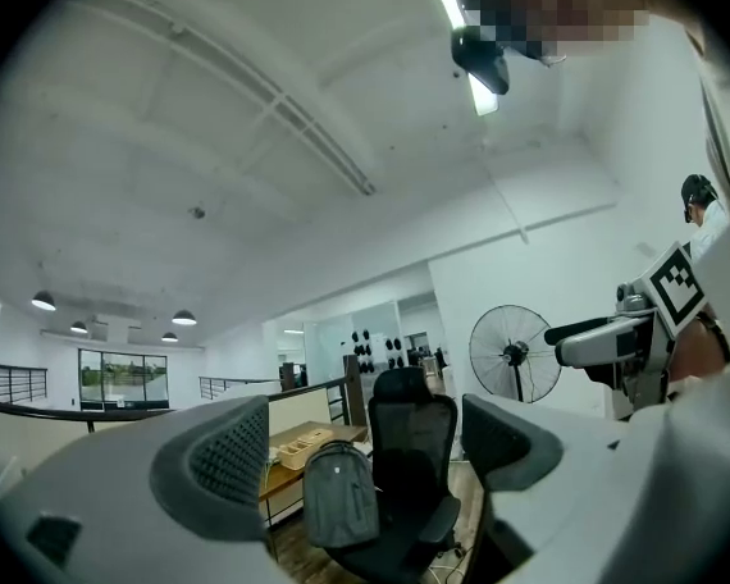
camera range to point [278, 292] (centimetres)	329.7
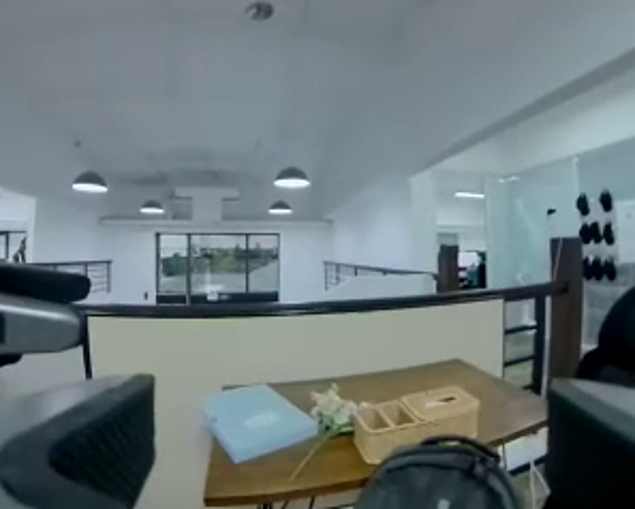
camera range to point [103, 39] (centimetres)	271.7
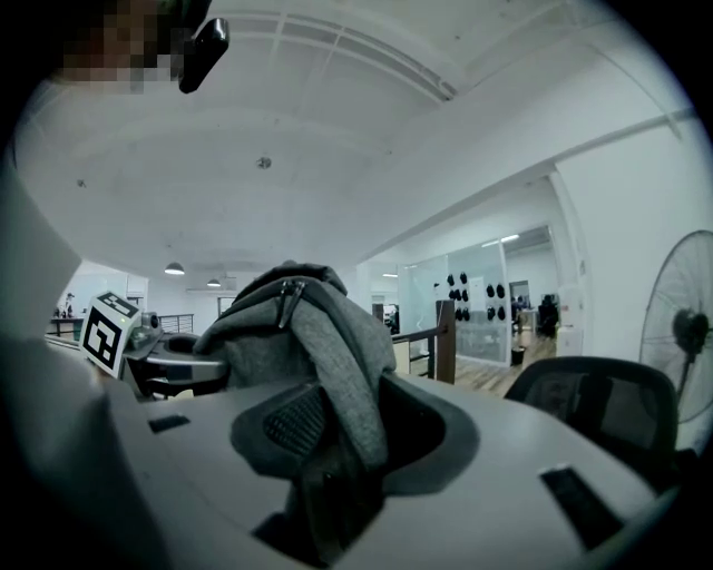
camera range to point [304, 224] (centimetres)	415.6
